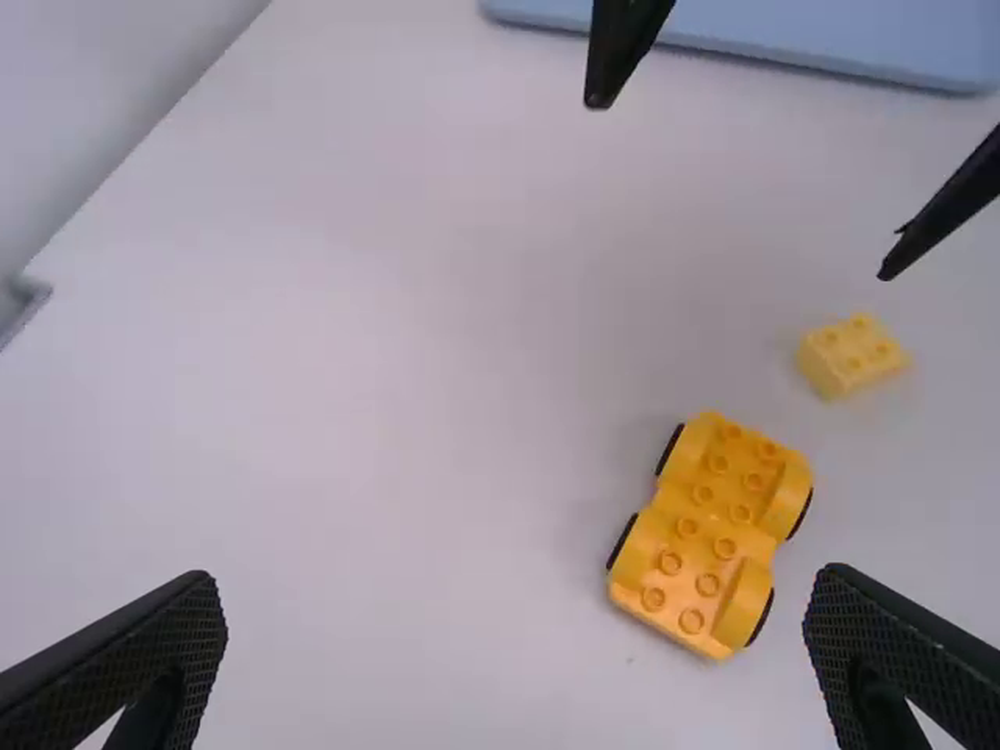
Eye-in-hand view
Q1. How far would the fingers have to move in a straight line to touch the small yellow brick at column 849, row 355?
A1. It measures 25.1cm.

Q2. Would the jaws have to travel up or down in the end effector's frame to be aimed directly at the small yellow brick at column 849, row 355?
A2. Shift down.

